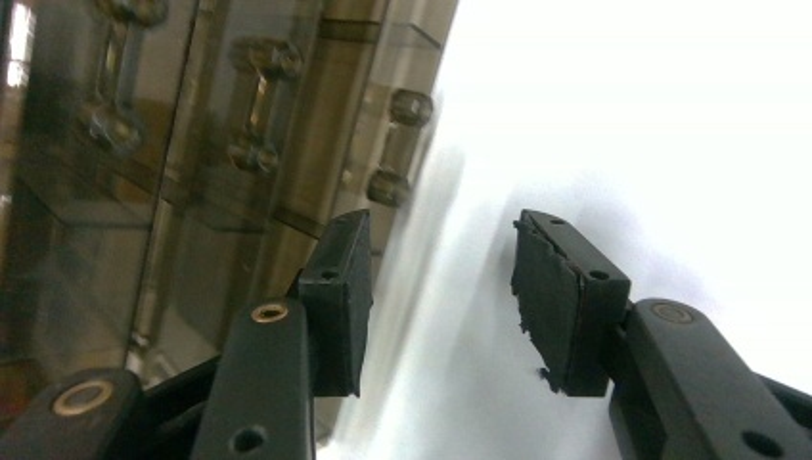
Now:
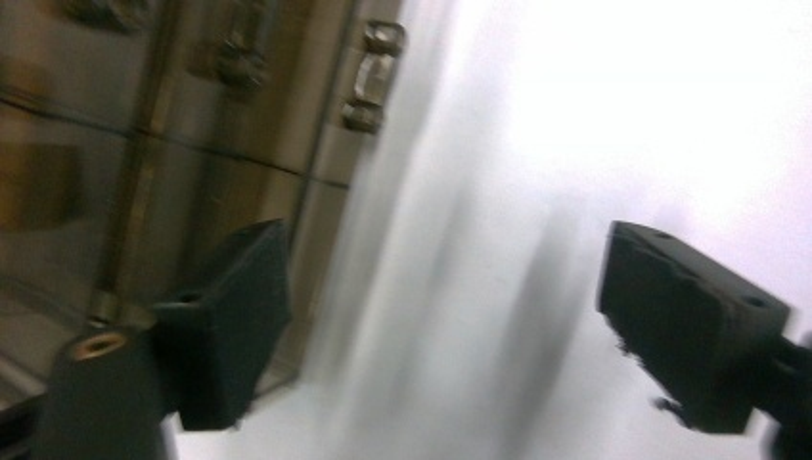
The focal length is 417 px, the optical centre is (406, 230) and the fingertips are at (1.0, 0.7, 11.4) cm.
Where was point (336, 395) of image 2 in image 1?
[364, 450]
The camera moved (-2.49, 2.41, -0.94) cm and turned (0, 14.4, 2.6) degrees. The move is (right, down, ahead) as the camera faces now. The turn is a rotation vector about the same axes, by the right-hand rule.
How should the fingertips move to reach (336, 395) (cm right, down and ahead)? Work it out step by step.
In image 1: (364, 450)
Lens distortion: small
Corrected for the turn = (364, 450) rotated by (0, -14.4, -2.6) degrees = (264, 467)
Disparity in x = 264 − 336 = -72 px
Pixels from centre = 264 − 406 = -142 px
Depth = (focal length × move right − pixels from centre × move ahead) ÷ disparity = (417 × (-2.49) − (-142) × (-0.94)) ÷ (-72) = (-1038.33 − 133.48) ÷ (-72) = -1171.81 ÷ (-72) = 16.3 cm
Right of the camera = (x − centre x) × depth ÷ focal length = (336 − 406) × 16.3 ÷ 417 = -2.7 cm
Down from the camera = (y − centre y) × depth ÷ focal length = (395 − 230) × 16.3 ÷ 417 = 6.4 cm
Offset = (right, down, depth) − fingertips = (-2.7, 6.4, 16.3) − (1.0, 0.7, 11.4) = (-3.7, 5.7, 4.9) cm
Is that point where the fingertips would close? no
